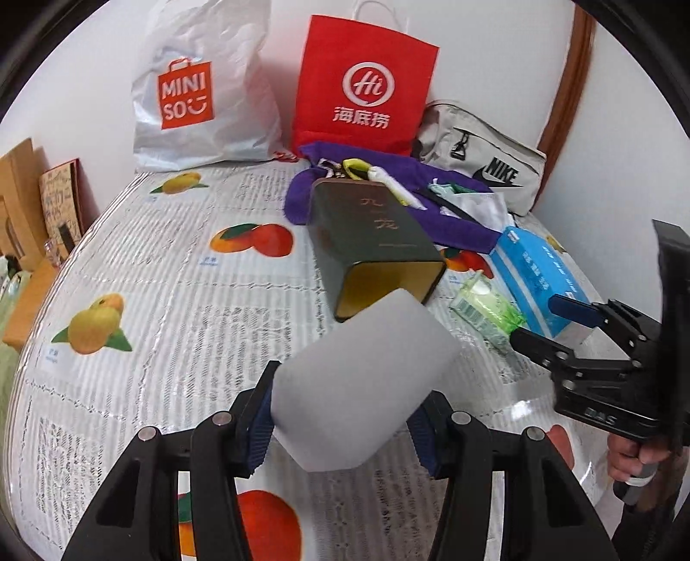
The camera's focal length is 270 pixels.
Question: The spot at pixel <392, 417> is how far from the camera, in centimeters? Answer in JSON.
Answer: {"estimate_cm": 6.9}

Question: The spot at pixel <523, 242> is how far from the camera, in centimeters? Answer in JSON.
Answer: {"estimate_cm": 25.9}

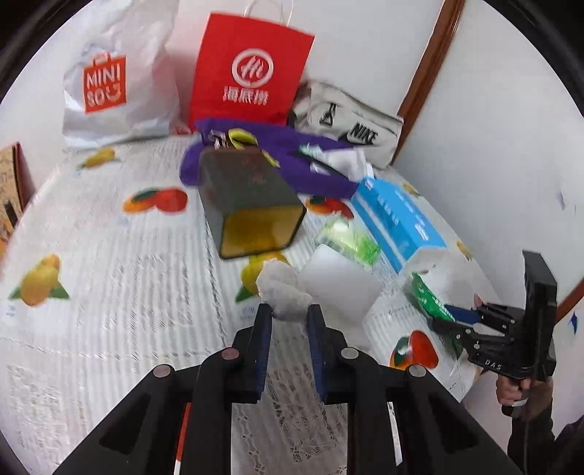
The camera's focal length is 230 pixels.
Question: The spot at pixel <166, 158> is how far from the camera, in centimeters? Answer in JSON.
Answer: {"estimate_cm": 29.8}

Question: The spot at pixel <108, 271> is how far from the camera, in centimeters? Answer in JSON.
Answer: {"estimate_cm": 15.6}

